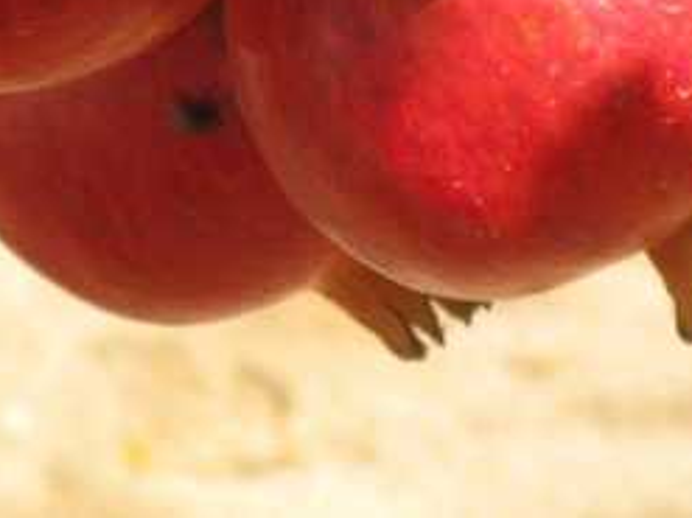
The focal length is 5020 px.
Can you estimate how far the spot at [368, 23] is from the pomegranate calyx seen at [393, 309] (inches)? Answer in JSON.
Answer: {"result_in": 4.8}
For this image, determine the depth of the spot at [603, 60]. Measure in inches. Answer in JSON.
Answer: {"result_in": 28.6}
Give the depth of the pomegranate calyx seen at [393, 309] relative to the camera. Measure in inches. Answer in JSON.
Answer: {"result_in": 33.2}
